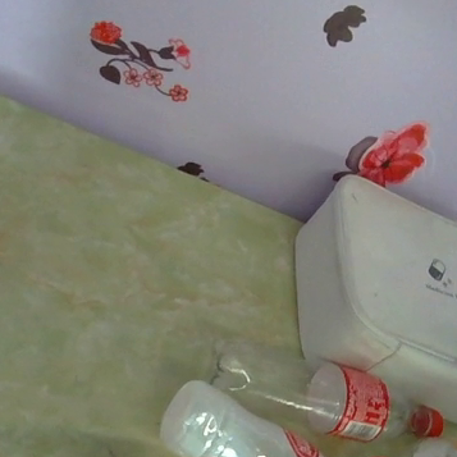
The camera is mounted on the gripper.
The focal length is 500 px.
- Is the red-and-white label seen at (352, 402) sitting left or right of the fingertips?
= right
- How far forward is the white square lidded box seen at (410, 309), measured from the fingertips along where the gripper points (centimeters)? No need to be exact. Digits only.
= 34
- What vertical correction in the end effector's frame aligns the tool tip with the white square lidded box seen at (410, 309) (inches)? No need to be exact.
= down 7
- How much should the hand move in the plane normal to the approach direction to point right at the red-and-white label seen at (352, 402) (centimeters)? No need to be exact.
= right 11; down 23
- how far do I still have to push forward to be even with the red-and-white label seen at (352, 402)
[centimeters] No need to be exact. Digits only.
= 25
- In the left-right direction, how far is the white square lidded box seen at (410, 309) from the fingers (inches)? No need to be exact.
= right 7
